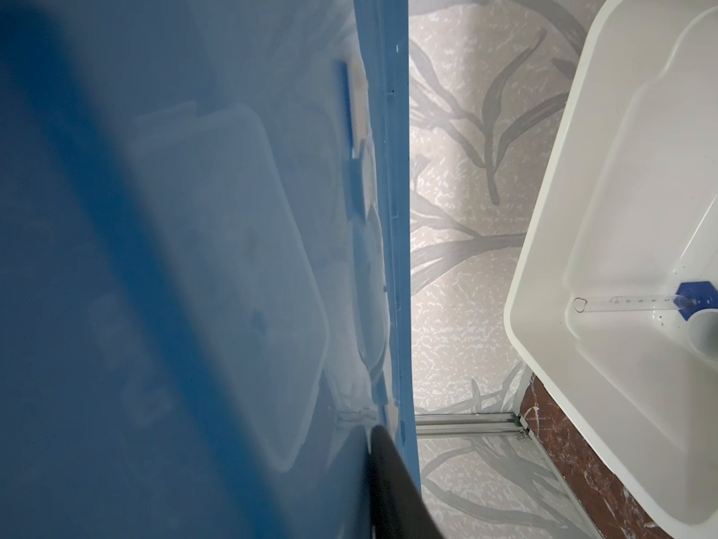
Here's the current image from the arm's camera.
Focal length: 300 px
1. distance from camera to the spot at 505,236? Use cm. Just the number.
53.1
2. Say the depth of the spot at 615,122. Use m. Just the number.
0.303
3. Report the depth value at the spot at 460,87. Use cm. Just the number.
43.0
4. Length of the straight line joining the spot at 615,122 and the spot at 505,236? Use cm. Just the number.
24.1
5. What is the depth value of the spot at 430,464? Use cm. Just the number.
62.0
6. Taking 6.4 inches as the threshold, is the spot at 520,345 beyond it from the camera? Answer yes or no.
yes
